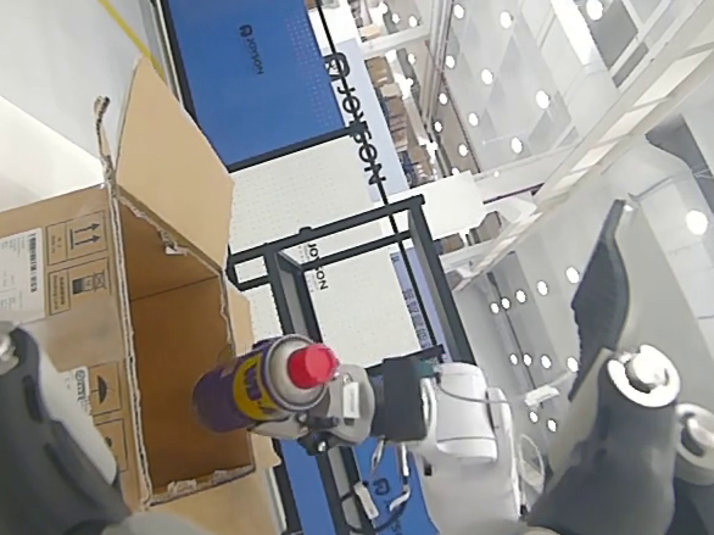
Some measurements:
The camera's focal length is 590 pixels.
Where should a highlight box go to cover the box near (115, 278), left or right?
(A) left (B) right
A
Turning the camera which way, left or right, would succeed in moving the white sticker near (1, 273) toward the centre of the frame?
(A) left (B) right
A
If the white sticker near (1, 273) were pushed to the right in the image, would it end up nearer the photo's centre?
(A) yes (B) no
A
